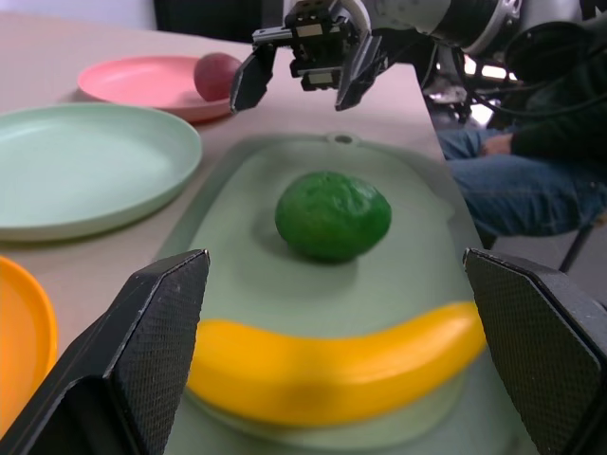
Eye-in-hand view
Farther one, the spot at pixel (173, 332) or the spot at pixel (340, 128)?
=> spot at pixel (340, 128)
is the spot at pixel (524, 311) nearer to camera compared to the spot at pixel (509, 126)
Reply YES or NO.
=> YES
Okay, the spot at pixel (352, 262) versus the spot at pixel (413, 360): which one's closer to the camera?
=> spot at pixel (413, 360)
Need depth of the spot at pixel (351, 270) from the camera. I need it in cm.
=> 23.4
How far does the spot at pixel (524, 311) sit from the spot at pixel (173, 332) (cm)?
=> 7.1
